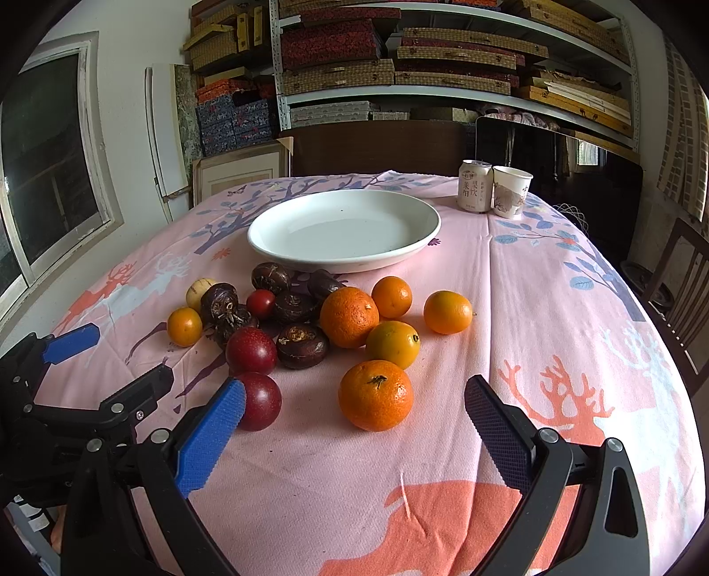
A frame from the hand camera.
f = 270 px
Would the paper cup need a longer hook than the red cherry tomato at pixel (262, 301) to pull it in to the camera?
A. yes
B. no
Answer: A
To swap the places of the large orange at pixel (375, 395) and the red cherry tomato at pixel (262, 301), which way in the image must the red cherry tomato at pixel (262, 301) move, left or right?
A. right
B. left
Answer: A
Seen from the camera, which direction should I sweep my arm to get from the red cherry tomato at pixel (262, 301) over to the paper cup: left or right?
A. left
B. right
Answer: B
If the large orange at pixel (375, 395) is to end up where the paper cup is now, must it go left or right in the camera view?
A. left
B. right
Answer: B
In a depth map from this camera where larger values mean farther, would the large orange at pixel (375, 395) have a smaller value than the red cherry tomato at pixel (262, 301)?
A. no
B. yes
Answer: B
